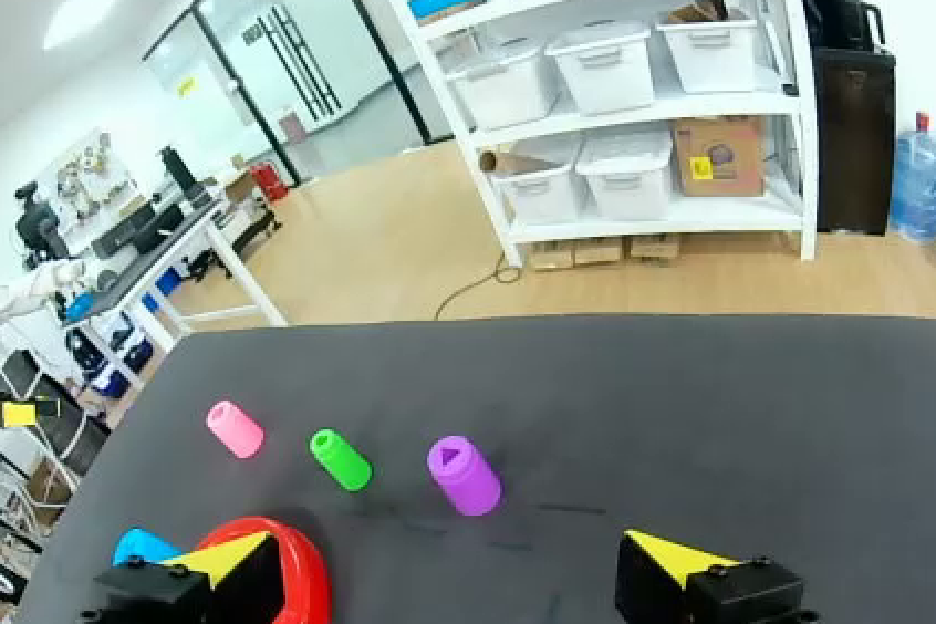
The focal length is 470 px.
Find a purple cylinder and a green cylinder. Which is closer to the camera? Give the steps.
Purple cylinder: at (459, 468), depth: about 28.3 cm
Green cylinder: at (330, 448), depth: about 34.5 cm
Compare the depths: 28.3 < 34.5
Closer: purple cylinder
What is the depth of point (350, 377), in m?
0.477
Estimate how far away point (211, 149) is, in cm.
398.6
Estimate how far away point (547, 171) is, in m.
1.386
